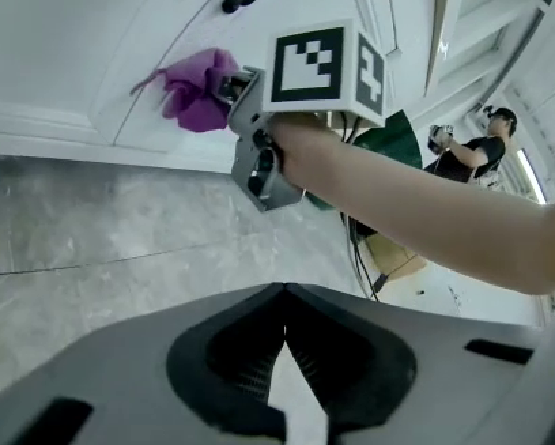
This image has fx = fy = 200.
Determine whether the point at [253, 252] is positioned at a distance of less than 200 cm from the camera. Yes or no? yes
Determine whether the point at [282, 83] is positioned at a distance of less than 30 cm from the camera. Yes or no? yes
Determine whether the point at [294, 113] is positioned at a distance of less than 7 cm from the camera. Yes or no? no
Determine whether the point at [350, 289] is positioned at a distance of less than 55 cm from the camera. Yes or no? no
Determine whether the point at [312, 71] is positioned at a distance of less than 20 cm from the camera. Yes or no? yes
